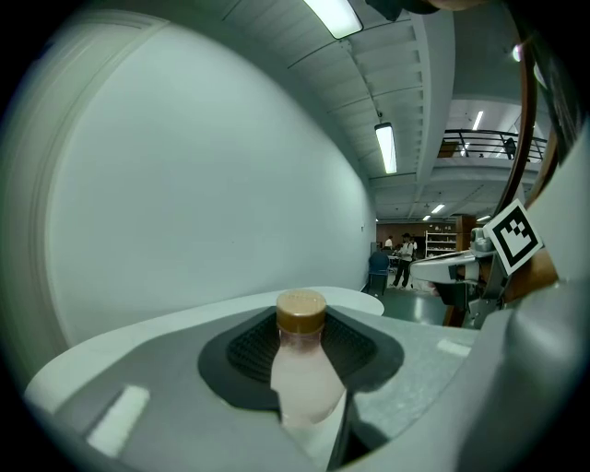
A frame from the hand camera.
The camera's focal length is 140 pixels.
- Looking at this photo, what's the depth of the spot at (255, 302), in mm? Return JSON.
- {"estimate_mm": 553}
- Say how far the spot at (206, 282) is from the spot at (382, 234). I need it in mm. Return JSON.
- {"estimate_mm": 4463}
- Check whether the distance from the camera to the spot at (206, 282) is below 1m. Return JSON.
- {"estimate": true}
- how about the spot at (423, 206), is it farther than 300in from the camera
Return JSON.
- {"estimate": false}
